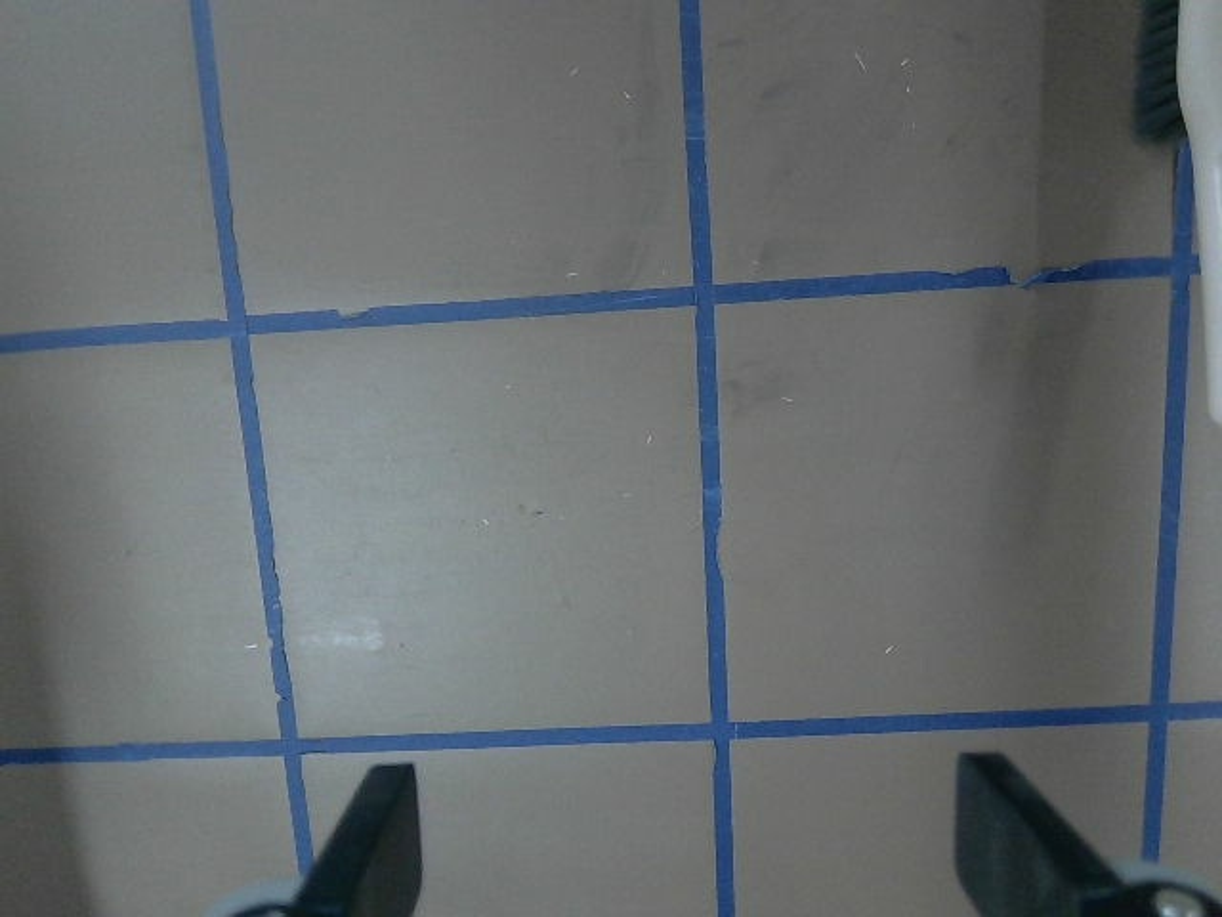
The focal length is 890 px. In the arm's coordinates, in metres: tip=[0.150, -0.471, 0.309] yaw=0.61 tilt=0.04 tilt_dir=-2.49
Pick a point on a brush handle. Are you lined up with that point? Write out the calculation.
Brush handle: pixel (1190, 75)
Going straight down, the gripper lands at: (664, 507)
Offset right in the image ≈ 0.230 m
Offset up in the image ≈ 0.196 m
Image right, in the arm's axes = (cos(yaw), sin(yaw)) = (cos(0.61), sin(0.61)) = (0.820, 0.573)
Image up, in the arm's axes = (-sin(yaw), cos(yaw)) = (-0.573, 0.820)
Move = offset right × image right + offset up × image up = 0.230 × (0.820, 0.573) + 0.196 × (-0.573, 0.820) = (0.076, 0.293) m
Goal = tip + move = (0.150, -0.471) + (0.076, 0.293) = (0.226, -0.178) m
Distance to move = √(0.076² + 0.293²) = 0.303 m
Lined up (within 0.02 m)? 0.303 ≥ 0.02, so no
